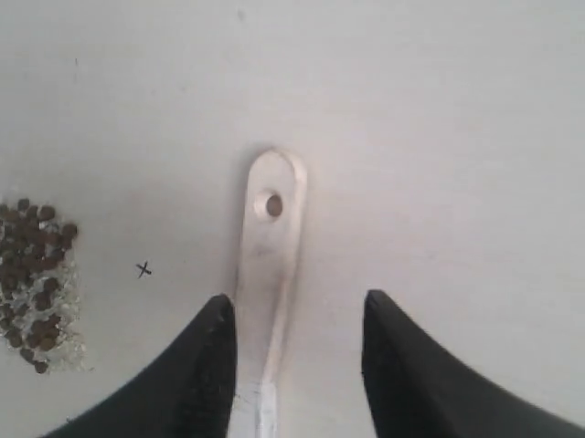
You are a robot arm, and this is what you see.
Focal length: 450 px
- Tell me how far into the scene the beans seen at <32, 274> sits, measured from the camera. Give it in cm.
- 26.9 centimeters.
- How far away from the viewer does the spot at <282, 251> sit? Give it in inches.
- 7.6 inches.
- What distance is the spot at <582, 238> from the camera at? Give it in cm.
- 14.4 centimeters.
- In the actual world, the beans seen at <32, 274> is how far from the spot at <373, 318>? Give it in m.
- 0.240 meters.
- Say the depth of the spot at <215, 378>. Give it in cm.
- 9.4 centimeters.
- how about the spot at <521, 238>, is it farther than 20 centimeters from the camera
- No.
